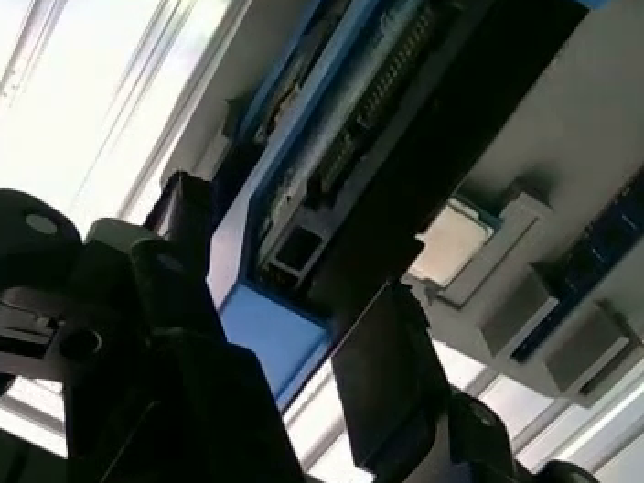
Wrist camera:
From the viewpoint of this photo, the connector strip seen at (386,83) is 0.124 m away.
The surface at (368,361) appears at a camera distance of 0.139 m.
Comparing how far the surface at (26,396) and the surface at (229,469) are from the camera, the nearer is the surface at (229,469).
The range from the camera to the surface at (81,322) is 0.097 m.
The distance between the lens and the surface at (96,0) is 0.260 m.
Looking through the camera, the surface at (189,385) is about 0.083 m away.
